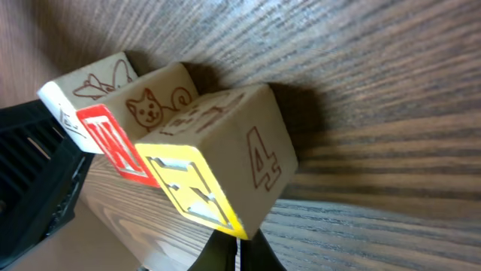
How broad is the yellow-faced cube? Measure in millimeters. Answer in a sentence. From the image, the width of the yellow-faced cube is estimated at 40 millimeters.
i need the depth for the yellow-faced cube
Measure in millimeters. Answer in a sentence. The z-distance from the camera to the yellow-faced cube is 53 millimeters.
